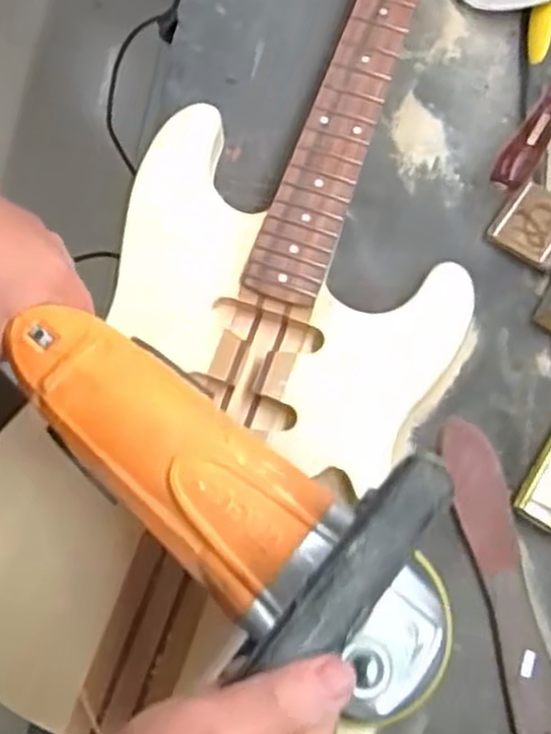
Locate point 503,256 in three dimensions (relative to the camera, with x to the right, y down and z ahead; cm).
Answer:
(18.1, -8.9, 63.6)

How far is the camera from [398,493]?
0.373 metres

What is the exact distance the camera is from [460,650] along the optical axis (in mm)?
575

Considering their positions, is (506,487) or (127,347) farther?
(506,487)

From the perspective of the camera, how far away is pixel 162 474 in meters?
0.441

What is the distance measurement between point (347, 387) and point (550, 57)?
32.8cm

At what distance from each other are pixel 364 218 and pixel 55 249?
0.272 metres

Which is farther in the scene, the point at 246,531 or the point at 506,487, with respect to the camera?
the point at 506,487

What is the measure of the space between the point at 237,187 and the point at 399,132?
144mm

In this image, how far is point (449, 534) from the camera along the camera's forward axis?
58.8 cm

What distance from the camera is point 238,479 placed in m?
0.438

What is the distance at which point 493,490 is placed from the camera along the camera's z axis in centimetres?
59.2

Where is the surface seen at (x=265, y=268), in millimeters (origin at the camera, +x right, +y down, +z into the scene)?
(-7, -74, 594)

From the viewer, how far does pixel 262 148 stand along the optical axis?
0.661 metres

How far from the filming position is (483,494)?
59.1 cm

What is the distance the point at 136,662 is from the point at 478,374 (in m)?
0.319

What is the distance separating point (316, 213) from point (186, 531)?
275mm

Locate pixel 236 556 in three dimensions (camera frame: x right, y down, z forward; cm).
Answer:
(-2.0, 9.8, 42.9)

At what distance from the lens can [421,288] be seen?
1.974 ft

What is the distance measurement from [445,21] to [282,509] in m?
0.482
